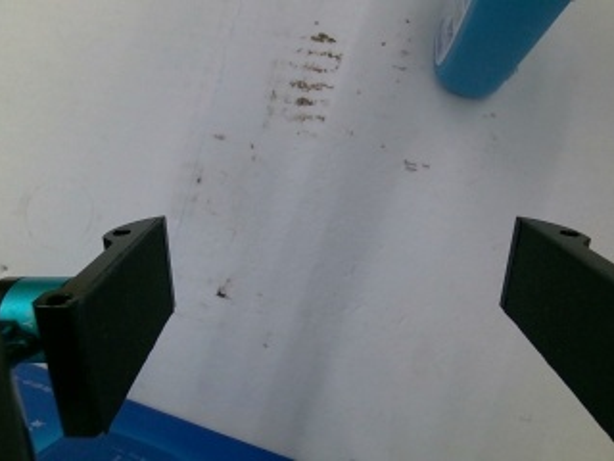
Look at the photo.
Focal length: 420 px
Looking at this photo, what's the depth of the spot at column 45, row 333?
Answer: About 0.067 meters
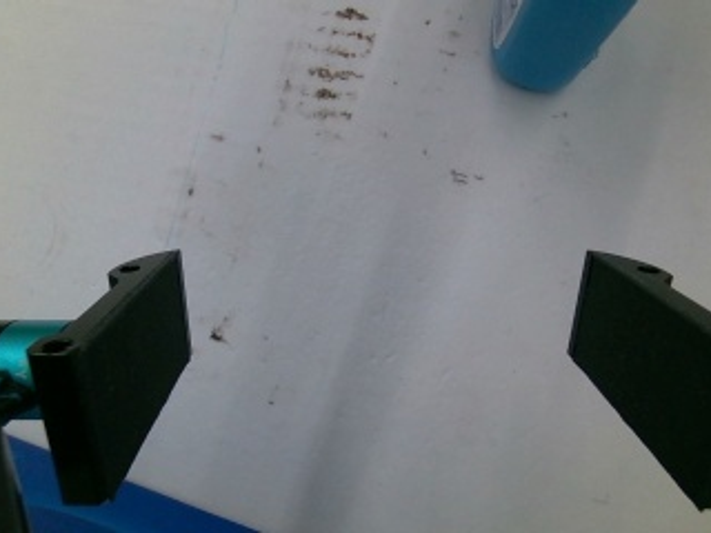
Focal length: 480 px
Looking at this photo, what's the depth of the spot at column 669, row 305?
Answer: About 0.078 meters
